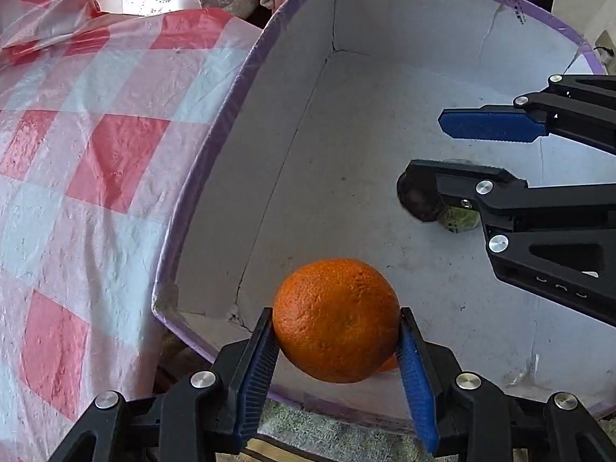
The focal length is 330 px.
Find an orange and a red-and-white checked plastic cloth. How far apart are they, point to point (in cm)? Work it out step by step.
Orange: pixel (334, 310), depth ≈ 9.9 cm
Red-and-white checked plastic cloth: pixel (67, 117), depth ≈ 15.8 cm
Difference in the image plane ≈ 20.8 cm
Depth difference = 15.8 - 9.9 = 5.9 cm
Straight-line distance = sqrt(difference in the image plane^2 + depth difference^2) = sqrt(20.8^2 + 5.9^2) = 21.6 cm
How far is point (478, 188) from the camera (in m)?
0.122
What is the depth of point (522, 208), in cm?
10.4
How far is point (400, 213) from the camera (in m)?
0.260
